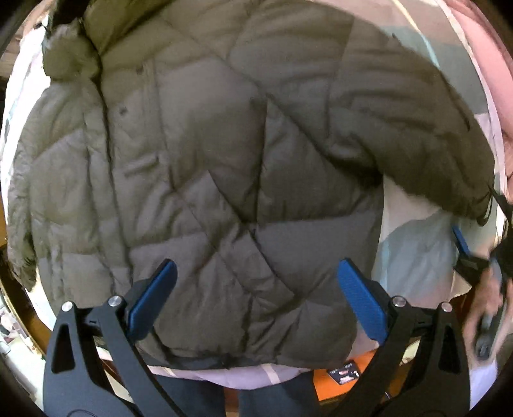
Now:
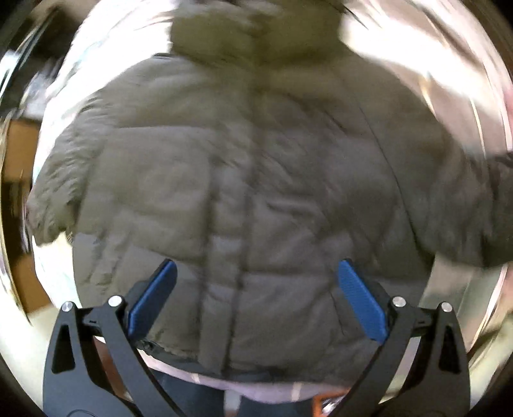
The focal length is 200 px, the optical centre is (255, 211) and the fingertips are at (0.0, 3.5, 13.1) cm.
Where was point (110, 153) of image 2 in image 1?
[34, 184]
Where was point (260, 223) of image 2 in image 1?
[120, 193]
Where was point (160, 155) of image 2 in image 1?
[55, 169]
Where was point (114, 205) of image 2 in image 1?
[45, 224]
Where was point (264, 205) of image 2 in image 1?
[121, 175]
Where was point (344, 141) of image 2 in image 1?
[172, 76]
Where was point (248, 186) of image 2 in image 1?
[108, 164]
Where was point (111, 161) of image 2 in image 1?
[35, 191]
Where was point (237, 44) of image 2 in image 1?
[76, 52]
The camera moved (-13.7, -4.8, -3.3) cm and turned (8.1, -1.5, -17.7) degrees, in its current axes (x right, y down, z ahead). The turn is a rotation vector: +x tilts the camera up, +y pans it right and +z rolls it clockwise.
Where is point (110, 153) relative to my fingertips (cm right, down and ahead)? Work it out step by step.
Same point in image 1: (34, 184)
Lens distortion: too large to triangulate
Depth by eye ≈ 22.2 cm
Right of the camera ≈ -20.8 cm
Down from the camera ≈ -8.4 cm
From the fingertips = (right, down, depth) − fingertips = (-20.8, -8.4, 22.2) − (0.0, 3.5, 13.1) = (-20.8, -11.9, 9.1) cm
Would the fingertips close on that exact spot? no
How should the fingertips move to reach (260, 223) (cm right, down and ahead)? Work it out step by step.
Same point in image 1: (120, 193)
Lens distortion: too large to triangulate
Depth by eye ≈ 22.1 cm
Right of the camera = (x − centre x) × depth ÷ focal length = (260 − 255) × 22.1 ÷ 200 = 0.6 cm
Down from the camera = (y − centre y) × depth ÷ focal length = (223 − 211) × 22.1 ÷ 200 = 1.3 cm
From the fingertips = (right, down, depth) − fingertips = (0.6, 1.3, 22.1) − (0.0, 3.5, 13.1) = (0.6, -2.2, 9.0) cm
Would the fingertips close on that exact spot? no
